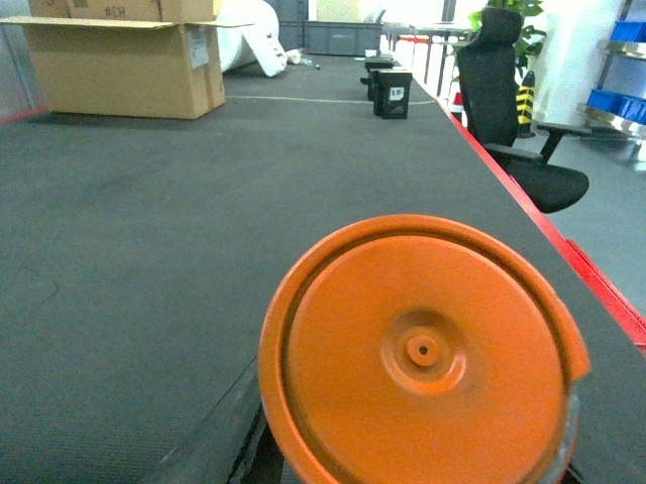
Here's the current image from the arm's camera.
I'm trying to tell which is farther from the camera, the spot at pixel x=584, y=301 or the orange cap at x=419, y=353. The spot at pixel x=584, y=301.
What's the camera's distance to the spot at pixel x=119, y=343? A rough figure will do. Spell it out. Forty centimetres.
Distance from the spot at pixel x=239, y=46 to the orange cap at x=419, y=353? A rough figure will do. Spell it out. Two hundred four centimetres.
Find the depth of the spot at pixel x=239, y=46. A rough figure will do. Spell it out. One hundred eighty-two centimetres.
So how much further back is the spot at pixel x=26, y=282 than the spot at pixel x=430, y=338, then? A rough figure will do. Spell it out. Forty-two centimetres.
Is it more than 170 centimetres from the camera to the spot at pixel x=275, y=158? No.
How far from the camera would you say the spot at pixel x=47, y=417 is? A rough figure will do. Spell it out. Thirty-three centimetres.
